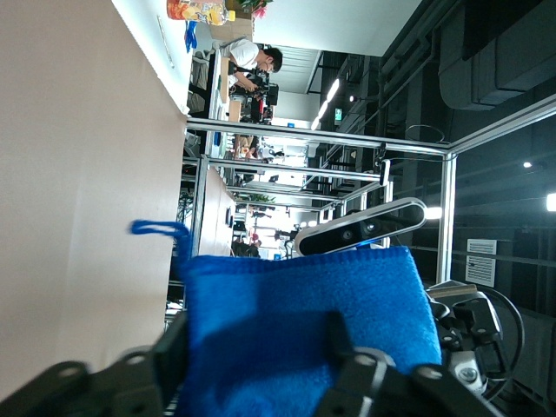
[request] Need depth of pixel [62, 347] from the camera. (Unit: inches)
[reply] 24.7 in
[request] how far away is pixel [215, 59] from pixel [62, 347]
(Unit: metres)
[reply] 1.951 m
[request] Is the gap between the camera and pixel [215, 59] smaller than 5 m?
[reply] yes
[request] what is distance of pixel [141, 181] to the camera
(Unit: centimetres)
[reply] 95.7 cm
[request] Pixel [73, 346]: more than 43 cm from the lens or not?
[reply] yes
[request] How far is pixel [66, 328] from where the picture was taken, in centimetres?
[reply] 63.1 cm
